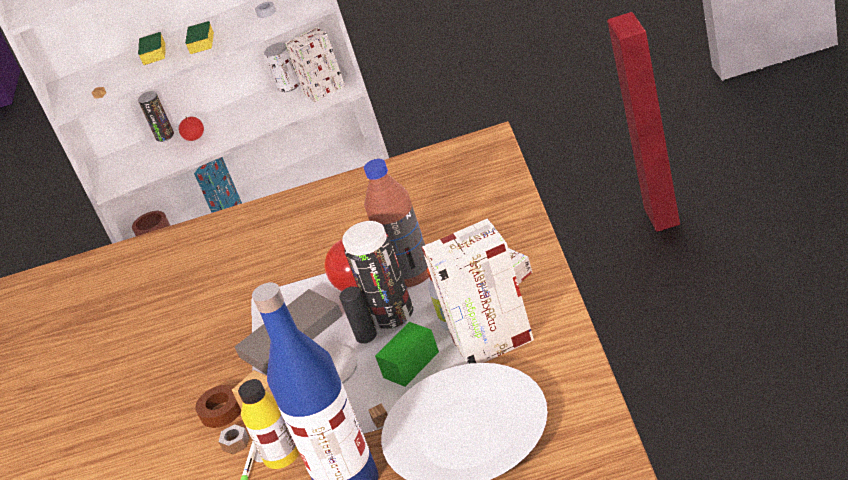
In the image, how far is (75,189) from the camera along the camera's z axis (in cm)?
392.1

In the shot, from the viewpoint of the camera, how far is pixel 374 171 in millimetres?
1689

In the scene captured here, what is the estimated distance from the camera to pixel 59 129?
3130mm

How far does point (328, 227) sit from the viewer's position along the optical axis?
1957 mm

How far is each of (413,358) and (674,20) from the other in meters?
2.428

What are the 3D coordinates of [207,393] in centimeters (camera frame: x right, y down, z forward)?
(-28.7, 20.4, 168.6)

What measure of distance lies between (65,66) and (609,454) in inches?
90.18

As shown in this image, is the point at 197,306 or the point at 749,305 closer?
the point at 197,306

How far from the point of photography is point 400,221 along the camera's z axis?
5.649ft

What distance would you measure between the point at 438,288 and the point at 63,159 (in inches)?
110.17

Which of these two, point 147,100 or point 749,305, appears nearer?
point 749,305

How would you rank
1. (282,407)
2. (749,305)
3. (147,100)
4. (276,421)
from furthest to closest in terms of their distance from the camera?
(147,100), (749,305), (276,421), (282,407)

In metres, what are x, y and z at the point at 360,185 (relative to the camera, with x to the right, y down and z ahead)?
(-0.101, -0.087, 2.027)

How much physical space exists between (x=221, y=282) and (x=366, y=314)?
0.322 m

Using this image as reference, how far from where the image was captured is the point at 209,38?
10.542ft

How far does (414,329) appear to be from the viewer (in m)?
1.646

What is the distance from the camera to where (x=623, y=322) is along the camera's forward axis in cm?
279.8
